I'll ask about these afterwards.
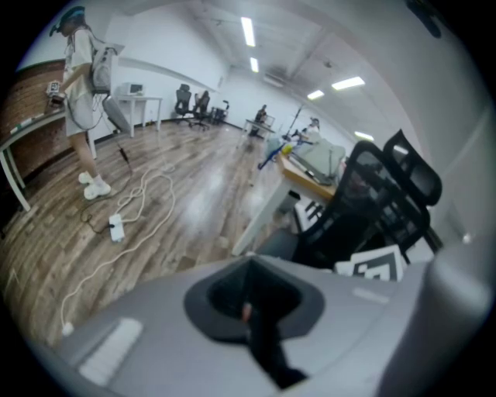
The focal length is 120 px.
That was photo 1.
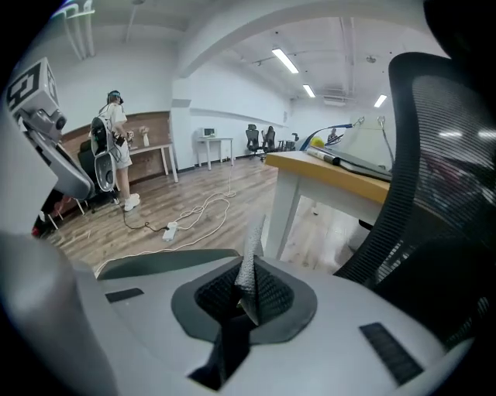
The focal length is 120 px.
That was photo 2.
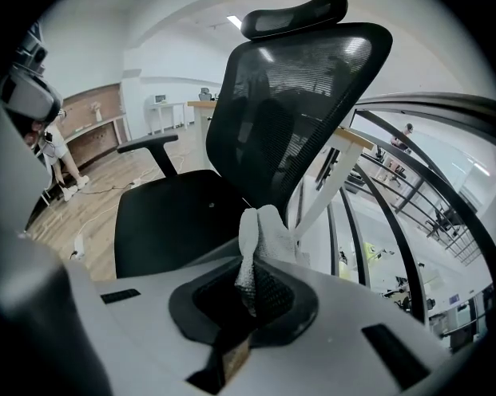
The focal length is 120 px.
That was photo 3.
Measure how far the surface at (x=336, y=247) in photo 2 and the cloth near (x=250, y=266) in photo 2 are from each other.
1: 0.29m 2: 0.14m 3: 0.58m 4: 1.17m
4: 1.17m
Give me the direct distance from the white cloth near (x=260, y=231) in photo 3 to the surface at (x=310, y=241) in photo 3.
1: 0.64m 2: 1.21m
1: 0.64m
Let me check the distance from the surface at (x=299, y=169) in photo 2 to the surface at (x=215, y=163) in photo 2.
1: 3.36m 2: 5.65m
1: 3.36m
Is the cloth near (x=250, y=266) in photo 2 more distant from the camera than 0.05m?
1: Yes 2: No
1: Yes
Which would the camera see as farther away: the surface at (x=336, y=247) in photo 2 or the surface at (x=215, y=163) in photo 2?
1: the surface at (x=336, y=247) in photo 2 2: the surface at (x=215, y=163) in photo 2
2: the surface at (x=215, y=163) in photo 2
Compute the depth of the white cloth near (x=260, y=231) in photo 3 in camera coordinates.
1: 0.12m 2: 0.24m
1: 0.12m
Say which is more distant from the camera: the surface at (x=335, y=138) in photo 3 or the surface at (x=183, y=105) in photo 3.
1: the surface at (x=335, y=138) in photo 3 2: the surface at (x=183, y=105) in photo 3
2: the surface at (x=183, y=105) in photo 3
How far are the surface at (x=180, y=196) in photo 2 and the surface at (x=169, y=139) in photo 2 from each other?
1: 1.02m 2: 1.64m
2: 1.64m
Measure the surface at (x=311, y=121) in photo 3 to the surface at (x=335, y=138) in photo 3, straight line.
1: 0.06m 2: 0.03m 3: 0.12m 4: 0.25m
4: 0.25m
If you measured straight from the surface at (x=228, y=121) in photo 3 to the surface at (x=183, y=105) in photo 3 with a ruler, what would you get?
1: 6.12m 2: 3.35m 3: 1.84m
2: 3.35m
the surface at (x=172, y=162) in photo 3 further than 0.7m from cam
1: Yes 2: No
1: Yes
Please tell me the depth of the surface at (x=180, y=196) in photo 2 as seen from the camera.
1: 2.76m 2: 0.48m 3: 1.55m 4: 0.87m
3: 1.55m
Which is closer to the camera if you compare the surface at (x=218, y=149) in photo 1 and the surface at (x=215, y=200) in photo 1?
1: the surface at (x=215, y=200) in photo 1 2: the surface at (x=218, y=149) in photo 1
1: the surface at (x=215, y=200) in photo 1
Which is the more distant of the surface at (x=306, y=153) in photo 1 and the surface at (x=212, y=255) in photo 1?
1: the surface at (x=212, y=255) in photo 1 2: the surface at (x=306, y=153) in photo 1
1: the surface at (x=212, y=255) in photo 1
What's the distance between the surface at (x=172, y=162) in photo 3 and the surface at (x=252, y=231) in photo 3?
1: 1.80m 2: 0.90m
1: 1.80m
